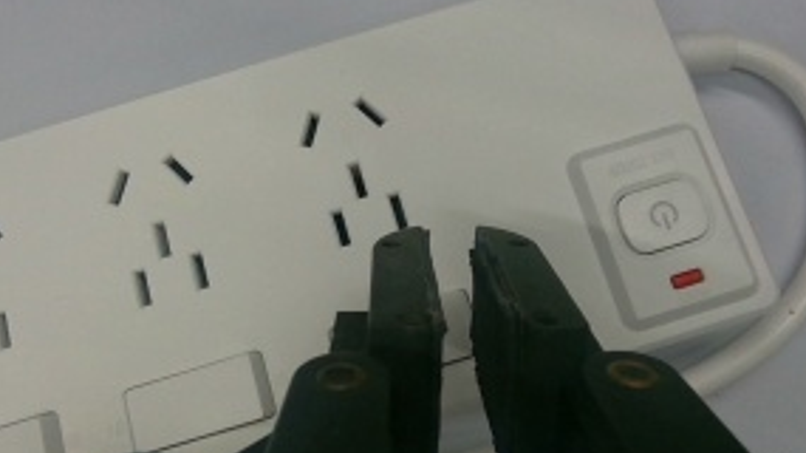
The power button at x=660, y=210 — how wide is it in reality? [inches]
0.7 inches

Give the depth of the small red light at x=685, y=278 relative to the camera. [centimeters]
12.3 centimeters

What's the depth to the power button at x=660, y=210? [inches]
5.0 inches

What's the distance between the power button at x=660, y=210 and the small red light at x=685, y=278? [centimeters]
1.5 centimeters

